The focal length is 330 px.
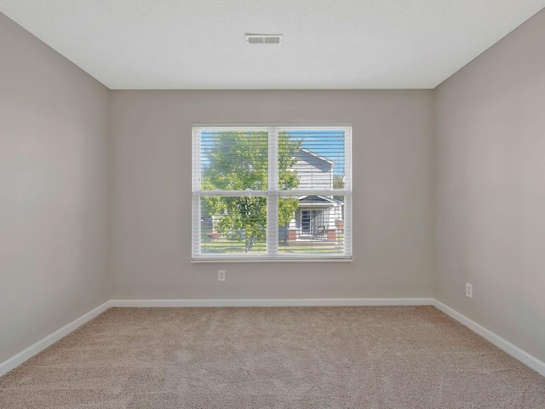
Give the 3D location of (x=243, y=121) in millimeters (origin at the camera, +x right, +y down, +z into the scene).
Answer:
(-335, -947, 3775)

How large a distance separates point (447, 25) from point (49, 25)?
2.91 m

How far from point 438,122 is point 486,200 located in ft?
3.90

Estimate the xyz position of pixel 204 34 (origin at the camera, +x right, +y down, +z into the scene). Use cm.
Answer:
(-52, -130, 254)

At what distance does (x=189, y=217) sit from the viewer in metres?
3.79

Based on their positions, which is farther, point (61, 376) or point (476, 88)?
point (476, 88)

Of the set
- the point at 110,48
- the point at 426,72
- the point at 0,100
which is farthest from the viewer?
the point at 426,72

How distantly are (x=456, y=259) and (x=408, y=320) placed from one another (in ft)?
2.62

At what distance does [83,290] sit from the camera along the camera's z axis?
10.8 ft

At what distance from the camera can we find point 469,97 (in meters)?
3.12

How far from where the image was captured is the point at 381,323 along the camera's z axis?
324 cm

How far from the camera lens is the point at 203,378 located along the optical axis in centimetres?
224

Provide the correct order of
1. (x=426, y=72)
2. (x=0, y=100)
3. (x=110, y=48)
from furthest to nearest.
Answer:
(x=426, y=72) > (x=110, y=48) > (x=0, y=100)

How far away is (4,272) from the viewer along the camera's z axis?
2318mm

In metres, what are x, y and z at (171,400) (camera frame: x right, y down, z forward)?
(-0.61, 1.18, 1.99)

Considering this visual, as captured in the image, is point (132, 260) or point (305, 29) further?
point (132, 260)

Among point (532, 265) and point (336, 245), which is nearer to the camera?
point (532, 265)

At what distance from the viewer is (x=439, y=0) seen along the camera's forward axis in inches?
83.3

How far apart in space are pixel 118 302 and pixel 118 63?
2.54 m

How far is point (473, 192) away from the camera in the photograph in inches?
121

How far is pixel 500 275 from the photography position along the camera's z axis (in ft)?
8.95

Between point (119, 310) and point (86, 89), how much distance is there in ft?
7.71

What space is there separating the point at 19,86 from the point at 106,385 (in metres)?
2.20
